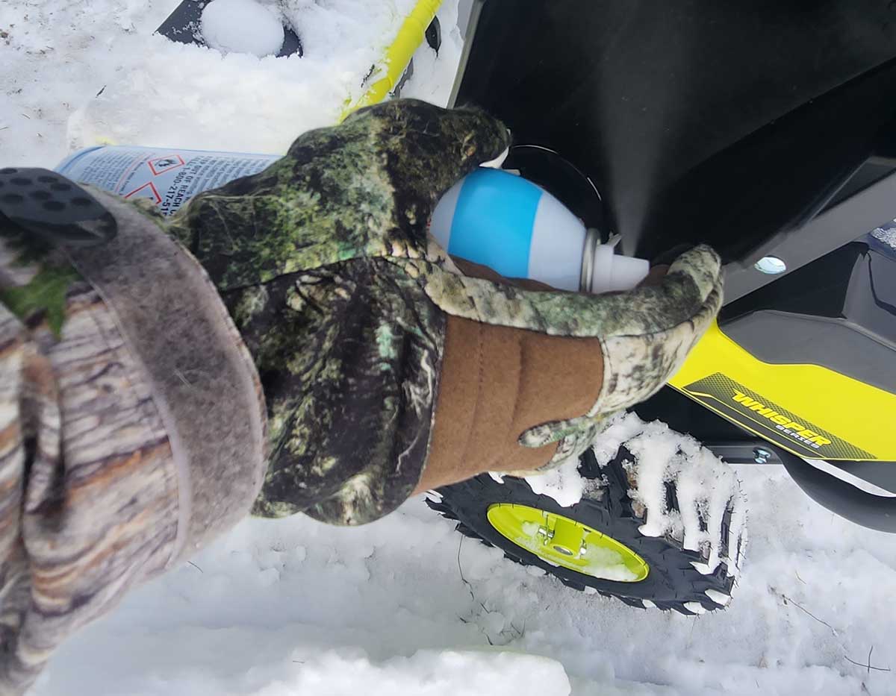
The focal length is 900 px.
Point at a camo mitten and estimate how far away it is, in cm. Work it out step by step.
Pixel: (414, 320)
Opposite edges: (172, 231), (646, 396)
Apparent size = sqrt((646 - 172)**2 + (396 - 231)**2) = 502 px
Actual size ~ 19.4 cm
Depth = focal length * actual size / apparent size = 900 * 19.4 / 502 = 34.8 cm
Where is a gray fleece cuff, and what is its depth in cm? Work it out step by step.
Pixel: (184, 369)
Opposite edges: (109, 195), (238, 520)
Apparent size = sqrt((238 - 109)**2 + (520 - 195)**2) = 350 px
Actual size ~ 10.9 cm
Depth = focal length * actual size / apparent size = 900 * 10.9 / 350 = 28.0 cm
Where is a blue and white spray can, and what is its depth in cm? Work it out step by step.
Pixel: (460, 218)
Opposite edges: (66, 160), (648, 266)
Apparent size = sqrt((648 - 66)**2 + (266 - 160)**2) = 592 px
Actual size ~ 26.7 cm
Depth = focal length * actual size / apparent size = 900 * 26.7 / 592 = 40.6 cm
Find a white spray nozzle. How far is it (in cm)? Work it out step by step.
Pixel: (617, 271)
Opposite edges: (592, 271), (649, 271)
Apparent size = 649 - 592 = 57 px
Actual size ~ 2.6 cm
Depth = focal length * actual size / apparent size = 900 * 2.6 / 57 = 41.1 cm
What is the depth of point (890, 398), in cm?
46.5
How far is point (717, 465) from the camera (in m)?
0.572
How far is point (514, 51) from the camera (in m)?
0.480
